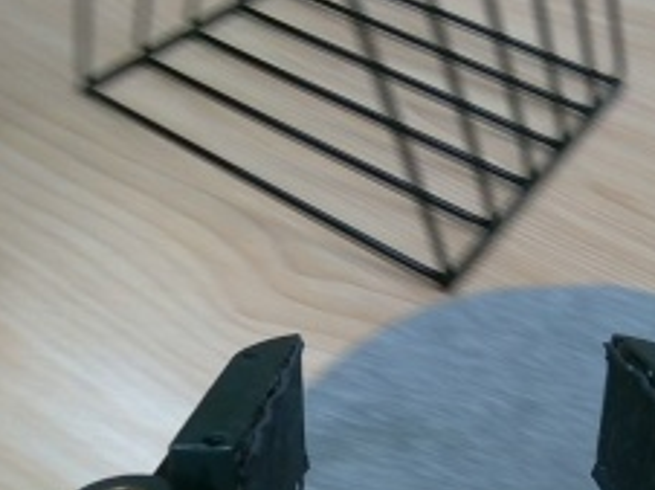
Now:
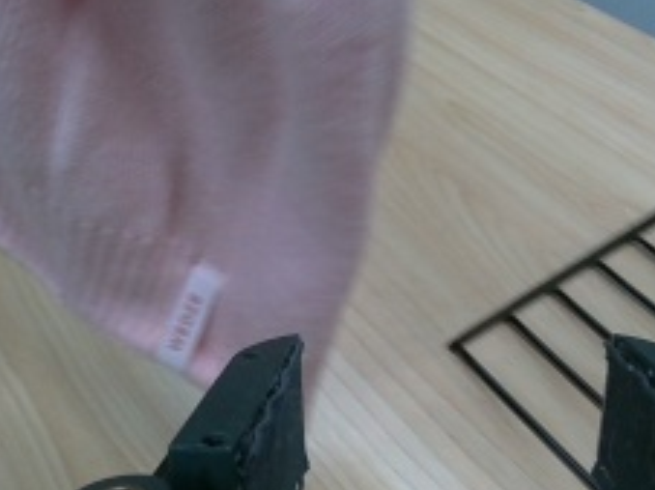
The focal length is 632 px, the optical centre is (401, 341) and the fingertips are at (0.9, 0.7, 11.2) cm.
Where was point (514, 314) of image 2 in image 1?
[156, 59]
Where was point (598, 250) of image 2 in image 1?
out of view
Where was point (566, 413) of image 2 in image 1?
[212, 125]
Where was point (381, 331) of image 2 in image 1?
out of view
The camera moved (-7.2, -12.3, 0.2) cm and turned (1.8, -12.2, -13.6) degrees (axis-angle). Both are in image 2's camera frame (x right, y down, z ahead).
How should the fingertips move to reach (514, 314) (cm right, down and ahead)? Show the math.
Same point in image 1: (156, 59)
Lens distortion: small
Corrected for the turn = (156, 59) rotated by (-1.8, 12.2, 13.6) degrees = (367, 63)
Shift in y = 63 − 314 = -251 px
Pixels from centre = 63 − 341 = -278 px
Depth = (focal length × move down − pixels from centre × move ahead) / shift = (632 × (-12.3) − (-278) × 0.2) / (-251) = (-7773.6 − (-55.6)) / (-251) = -7718 / (-251) = 30.7 cm
Right of the camera = (x − centre x) × depth / focal length = (514 − 401) × 30.7 / 632 = 5.5 cm
Down from the camera = (y − centre y) × depth / focal length = (314 − 341) × 30.7 / 632 = -1.3 cm
Offset = (right, down, depth) − fingertips = (5.5, -1.3, 30.7) − (0.9, 0.7, 11.2) = (4.6, -2.0, 19.5) cm
Would closing now pinch that exact spot? no
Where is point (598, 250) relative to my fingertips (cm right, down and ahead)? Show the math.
Same point in image 1: out of view, so can't triangulate
Depth by eye ≈ 33.1 cm
Right of the camera = (x − centre x) × depth / focal length = (598 − 401) × 33.1 / 632 = 10.3 cm
Down from the camera = (y − centre y) × depth / focal length = (250 − 341) × 33.1 / 632 = -4.8 cm
Offset = (right, down, depth) − fingertips = (10.3, -4.8, 33.1) − (0.9, 0.7, 11.2) = (9.4, -5.5, 21.9) cm
Would closing now pinch that exact spot? no
